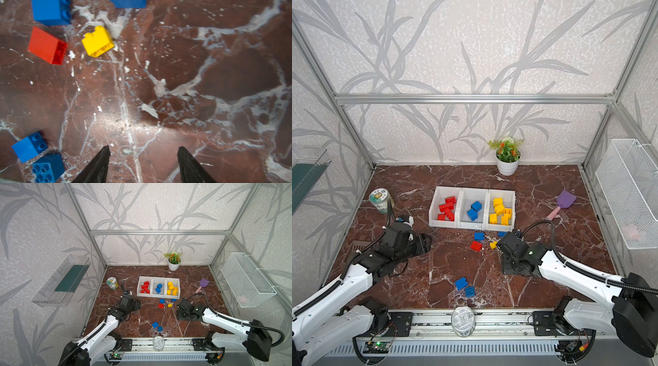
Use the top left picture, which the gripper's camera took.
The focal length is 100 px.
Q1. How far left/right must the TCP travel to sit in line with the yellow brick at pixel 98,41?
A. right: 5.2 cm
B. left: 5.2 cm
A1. B. left: 5.2 cm

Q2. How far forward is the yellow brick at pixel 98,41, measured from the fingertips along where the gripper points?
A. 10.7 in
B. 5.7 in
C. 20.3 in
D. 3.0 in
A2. D. 3.0 in

